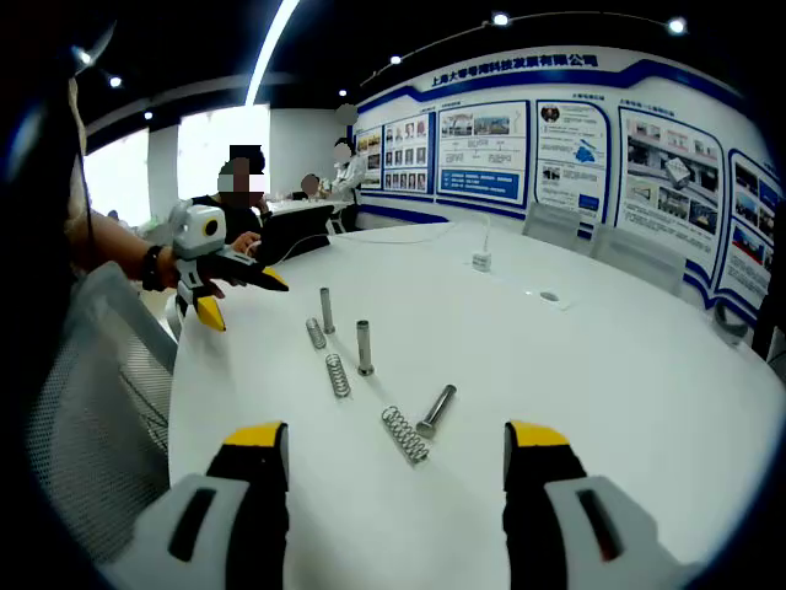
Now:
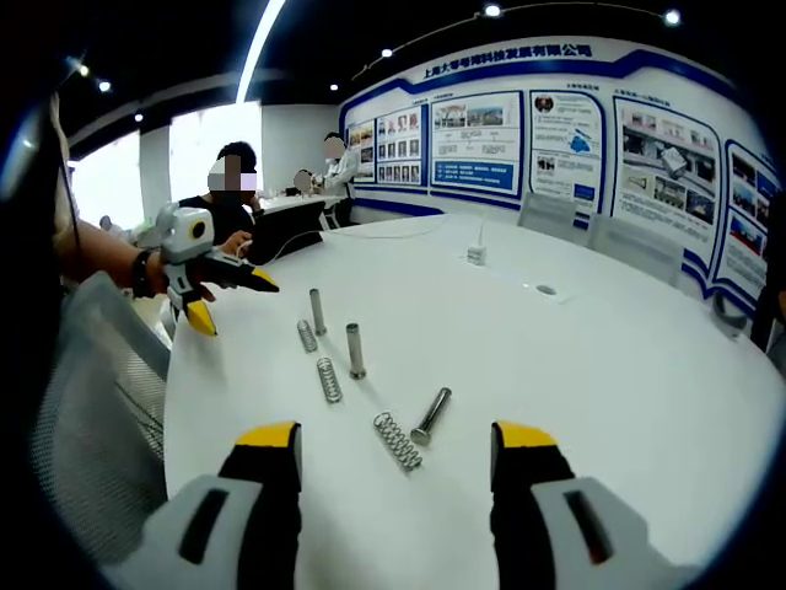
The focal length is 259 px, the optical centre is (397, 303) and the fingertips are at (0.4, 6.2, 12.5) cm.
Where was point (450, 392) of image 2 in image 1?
[455, 389]
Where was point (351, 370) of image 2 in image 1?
[360, 367]
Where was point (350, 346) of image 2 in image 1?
[359, 342]
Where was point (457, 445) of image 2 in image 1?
[461, 440]
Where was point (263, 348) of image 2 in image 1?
[272, 344]
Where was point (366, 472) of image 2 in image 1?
[372, 464]
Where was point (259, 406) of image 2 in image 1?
[265, 401]
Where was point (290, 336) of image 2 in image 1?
[299, 333]
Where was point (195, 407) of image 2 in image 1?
[201, 400]
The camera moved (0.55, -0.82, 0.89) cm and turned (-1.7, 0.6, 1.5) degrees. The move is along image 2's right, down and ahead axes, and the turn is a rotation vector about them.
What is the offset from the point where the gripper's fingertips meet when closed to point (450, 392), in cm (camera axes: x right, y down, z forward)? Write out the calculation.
Match in image 1: (455, 389)
Lens distortion: small
Without the rotation = (455, 389) rotated by (1.7, -0.6, -1.5) degrees = (454, 379)
Disparity in y = 379 - 392 = -13 px
Pixels from centre = 379 - 303 = 76 px
Depth = (focal length · move down - pixels from centre · move ahead) / disparity = (259 · (-0.82) - 76 · 0.89) / (-13) = (-212.38 - 67.64) / (-13) = -280.02 / (-13) = 21.5 cm
Right of the camera ≈ 4.7 cm
Down from the camera ≈ 7.8 cm
Offset = (right, down, depth) - fingertips = (4.7, 7.8, 21.5) - (0.4, 6.2, 12.5) = (4.3, 1.6, 9.0) cm
Between the fingers? no
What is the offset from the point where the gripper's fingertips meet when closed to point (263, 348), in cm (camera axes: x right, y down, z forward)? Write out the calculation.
Match in image 1: (272, 344)
Lens distortion: too large to triangulate
Depth by eye ≈ 28.3 cm
Right of the camera ≈ -16.4 cm
Down from the camera ≈ 5.5 cm
Offset = (right, down, depth) - fingertips = (-16.4, 5.5, 28.3) - (0.4, 6.2, 12.5) = (-16.8, -0.7, 15.8) cm
Between the fingers? no
